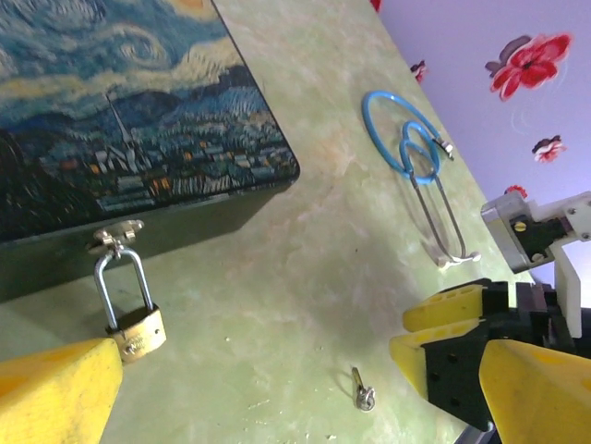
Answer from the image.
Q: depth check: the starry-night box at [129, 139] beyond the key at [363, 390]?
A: No.
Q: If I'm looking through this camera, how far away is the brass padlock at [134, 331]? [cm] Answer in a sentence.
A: The distance between the lens and the brass padlock at [134, 331] is 20.4 cm.
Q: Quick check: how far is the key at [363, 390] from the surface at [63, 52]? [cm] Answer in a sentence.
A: Measured in 3D, the distance from the key at [363, 390] to the surface at [63, 52] is 30.8 cm.
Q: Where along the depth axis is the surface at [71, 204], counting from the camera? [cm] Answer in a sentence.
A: Seen from the camera, the surface at [71, 204] lies at a depth of 15.5 cm.
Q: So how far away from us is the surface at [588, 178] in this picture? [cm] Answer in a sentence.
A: The estimated depth of the surface at [588, 178] from the camera is 54.9 cm.
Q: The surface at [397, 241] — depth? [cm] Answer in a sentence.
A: The camera sees the surface at [397, 241] at a depth of 41.2 cm.
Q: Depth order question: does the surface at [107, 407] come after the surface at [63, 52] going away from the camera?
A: No.
